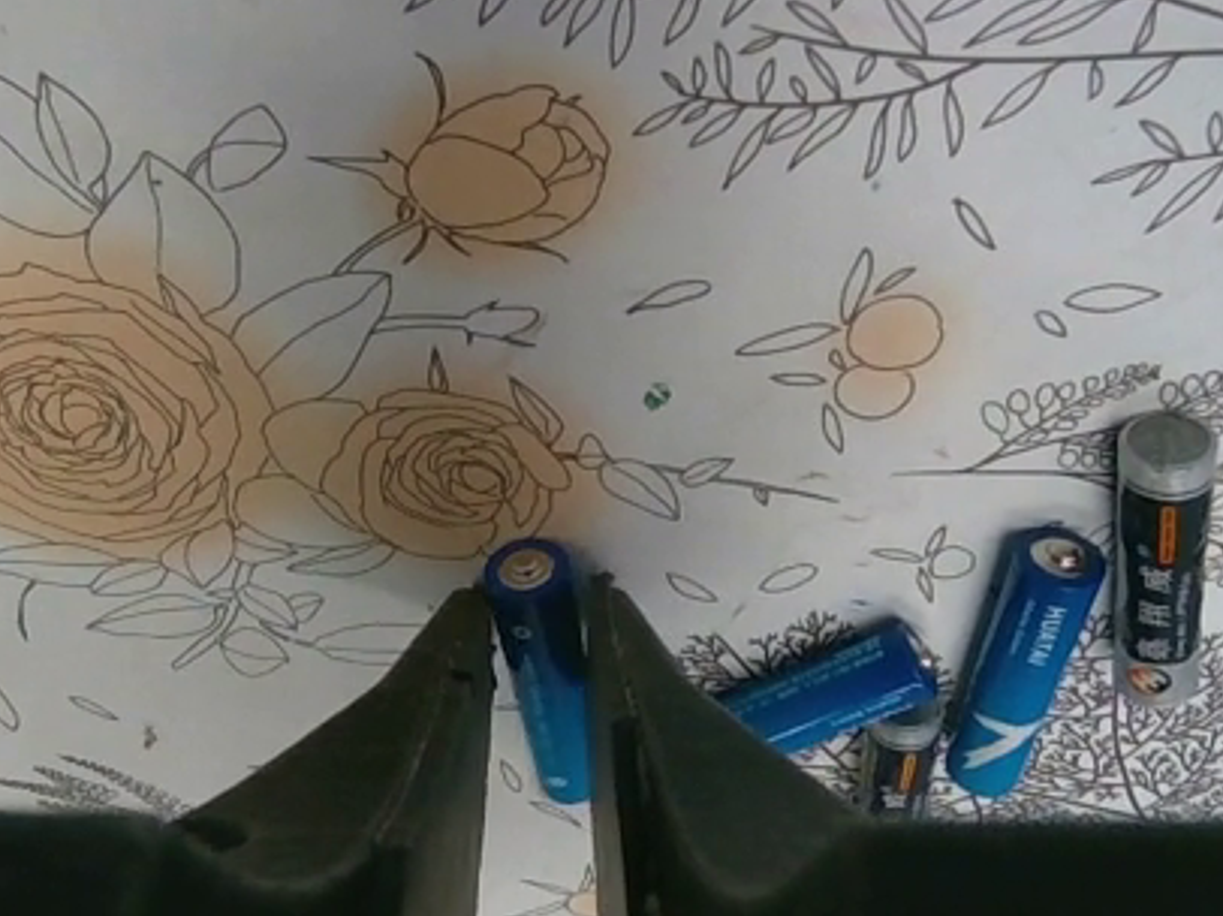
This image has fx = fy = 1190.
Do you know how wide the blue battery at column 1052, row 567 is, in millimetres?
~10 millimeters

